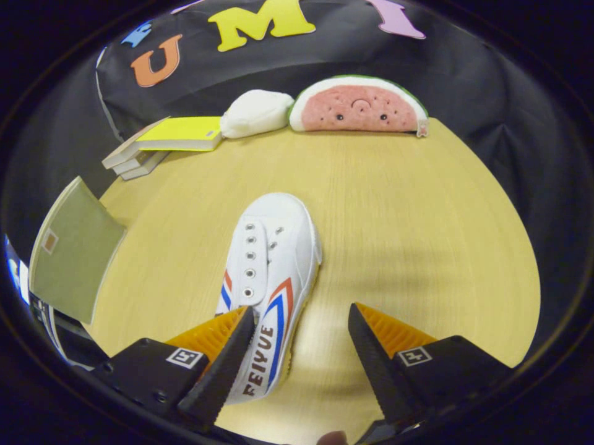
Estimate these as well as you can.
Q1. Estimate depth: the white shoe seen at x=271, y=272. A rough figure will do.
A1. 158 millimeters.

Q2. Estimate depth: the spot at pixel x=427, y=272. A rough figure will do.
A2. 179 millimeters.

Q3. Estimate depth: the table seen at x=408, y=222. A rough figure will do.
A3. 227 millimeters.

Q4. Estimate depth: the spot at pixel x=456, y=283. A rough figure will do.
A4. 160 millimeters.

Q5. Estimate depth: the spot at pixel x=382, y=261. A rough figure will do.
A5. 201 millimeters.

